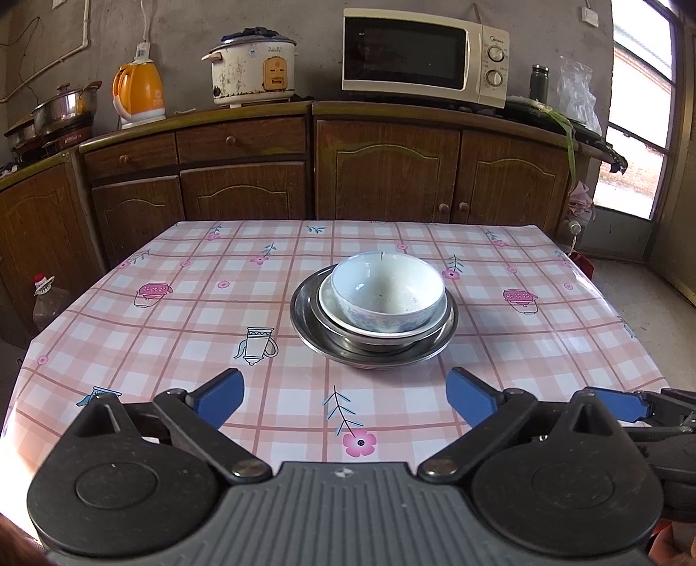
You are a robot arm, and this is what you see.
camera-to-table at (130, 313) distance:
16.1 inches
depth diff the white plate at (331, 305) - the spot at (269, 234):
-10.7 inches
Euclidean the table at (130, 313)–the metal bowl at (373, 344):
14.3 inches
